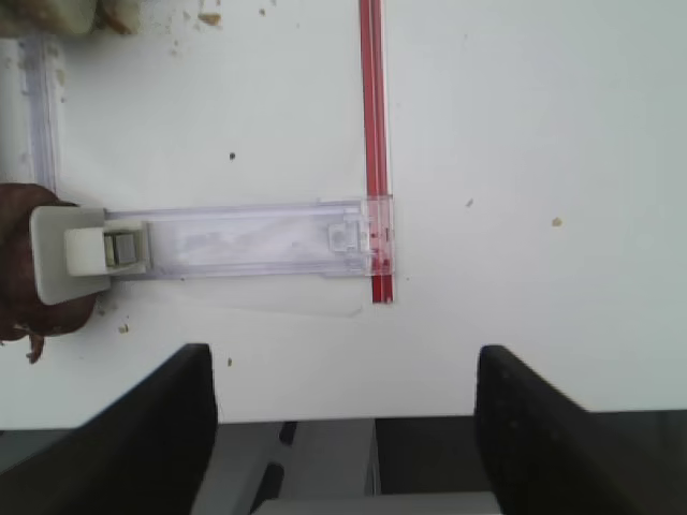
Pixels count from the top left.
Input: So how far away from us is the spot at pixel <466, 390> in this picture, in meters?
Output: I'd estimate 0.259 meters.
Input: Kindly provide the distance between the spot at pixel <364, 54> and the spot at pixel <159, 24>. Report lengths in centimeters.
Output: Somewhere around 9.9 centimeters.
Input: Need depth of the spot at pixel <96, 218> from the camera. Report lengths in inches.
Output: Maybe 9.4 inches.
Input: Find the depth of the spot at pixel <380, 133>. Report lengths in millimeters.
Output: Its depth is about 253 millimeters.
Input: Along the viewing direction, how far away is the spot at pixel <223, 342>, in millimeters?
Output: The spot at pixel <223, 342> sits about 262 millimeters away.
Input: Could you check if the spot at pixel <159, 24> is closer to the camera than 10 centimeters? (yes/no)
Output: no
